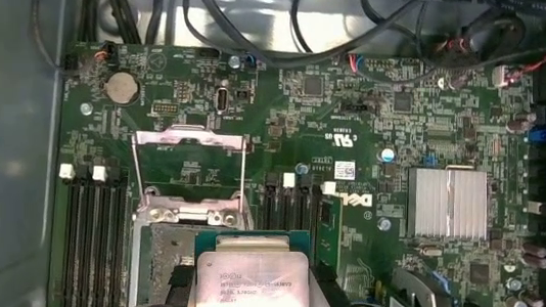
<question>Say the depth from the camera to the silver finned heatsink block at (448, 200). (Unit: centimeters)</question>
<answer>24.7 cm</answer>
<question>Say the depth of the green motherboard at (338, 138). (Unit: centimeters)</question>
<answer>26.0 cm</answer>
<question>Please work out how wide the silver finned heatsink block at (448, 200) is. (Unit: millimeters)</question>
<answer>47 mm</answer>
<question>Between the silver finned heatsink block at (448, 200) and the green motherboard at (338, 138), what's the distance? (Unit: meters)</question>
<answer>0.075 m</answer>
